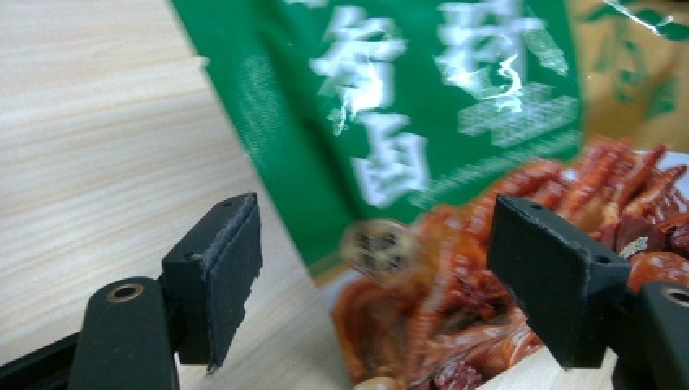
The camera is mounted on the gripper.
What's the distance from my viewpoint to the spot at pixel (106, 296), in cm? ~6.2 centimetres.
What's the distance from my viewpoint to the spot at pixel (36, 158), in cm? ~17.3 centimetres.
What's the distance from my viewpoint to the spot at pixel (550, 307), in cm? ~7.4 centimetres.
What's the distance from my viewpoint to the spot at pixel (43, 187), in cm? ~16.5 centimetres.
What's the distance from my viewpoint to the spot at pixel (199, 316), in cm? ~6.8 centimetres.
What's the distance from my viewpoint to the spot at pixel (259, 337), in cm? ~15.4 centimetres.
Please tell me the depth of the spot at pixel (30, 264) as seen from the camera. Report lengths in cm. ~14.5 centimetres.
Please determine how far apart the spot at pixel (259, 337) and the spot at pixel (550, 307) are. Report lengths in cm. ~12.0 centimetres.
